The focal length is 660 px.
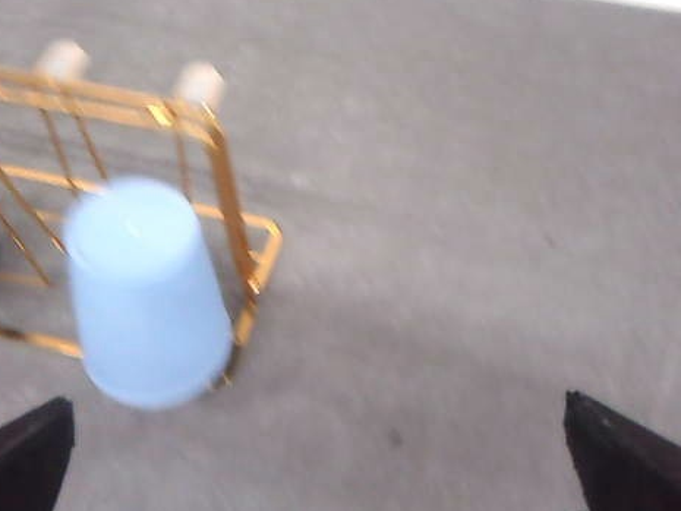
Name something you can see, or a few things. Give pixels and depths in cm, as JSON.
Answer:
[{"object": "rack", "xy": [57, 91], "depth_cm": 29.7}]

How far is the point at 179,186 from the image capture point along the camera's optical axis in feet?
1.596

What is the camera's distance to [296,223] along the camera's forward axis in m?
0.469

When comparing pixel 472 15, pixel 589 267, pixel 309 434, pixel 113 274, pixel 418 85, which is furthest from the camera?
pixel 472 15

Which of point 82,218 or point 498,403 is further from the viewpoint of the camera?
point 498,403

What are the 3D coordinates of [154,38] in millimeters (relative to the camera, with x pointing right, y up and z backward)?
(-163, 190, -578)

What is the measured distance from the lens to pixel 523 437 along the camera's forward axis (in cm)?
38.8

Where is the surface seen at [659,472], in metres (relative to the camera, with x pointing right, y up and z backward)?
(0.044, -0.030, -0.094)

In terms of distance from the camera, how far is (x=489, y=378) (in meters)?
0.407

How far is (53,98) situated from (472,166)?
1.011 feet

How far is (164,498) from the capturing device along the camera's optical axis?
0.364 m

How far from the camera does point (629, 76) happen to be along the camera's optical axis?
0.555 metres

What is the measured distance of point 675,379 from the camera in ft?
1.339

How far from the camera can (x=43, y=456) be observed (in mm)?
101

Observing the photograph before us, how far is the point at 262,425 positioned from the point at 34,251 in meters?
0.206

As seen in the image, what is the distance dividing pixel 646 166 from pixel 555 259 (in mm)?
116

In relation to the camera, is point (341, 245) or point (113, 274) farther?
point (341, 245)

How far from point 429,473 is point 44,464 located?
30.4cm
